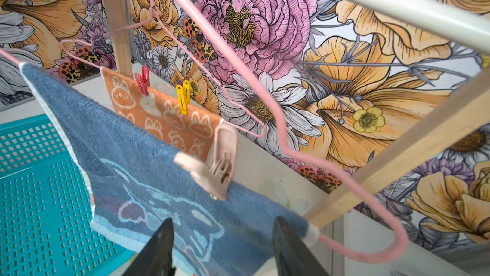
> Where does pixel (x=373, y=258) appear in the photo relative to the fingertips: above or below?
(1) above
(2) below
2
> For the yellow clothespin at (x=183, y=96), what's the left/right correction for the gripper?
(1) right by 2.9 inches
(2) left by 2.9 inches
2
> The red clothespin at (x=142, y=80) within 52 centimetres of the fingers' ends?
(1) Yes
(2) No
1
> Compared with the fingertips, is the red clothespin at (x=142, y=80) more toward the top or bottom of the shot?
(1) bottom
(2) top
2
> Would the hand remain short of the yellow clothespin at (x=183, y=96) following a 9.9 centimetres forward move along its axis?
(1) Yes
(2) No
1
